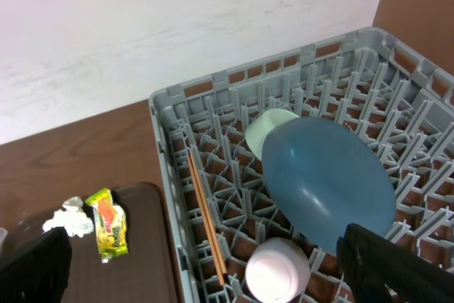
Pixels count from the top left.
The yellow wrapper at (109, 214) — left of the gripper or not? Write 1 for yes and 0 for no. 1
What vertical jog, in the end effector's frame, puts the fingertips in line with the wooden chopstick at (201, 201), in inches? It's 7.9 inches down.
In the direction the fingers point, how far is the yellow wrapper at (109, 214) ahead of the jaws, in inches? 12.7 inches or so.
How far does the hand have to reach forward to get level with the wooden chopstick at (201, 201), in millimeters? Something like 311 millimeters.
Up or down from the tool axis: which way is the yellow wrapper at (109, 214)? It's down.
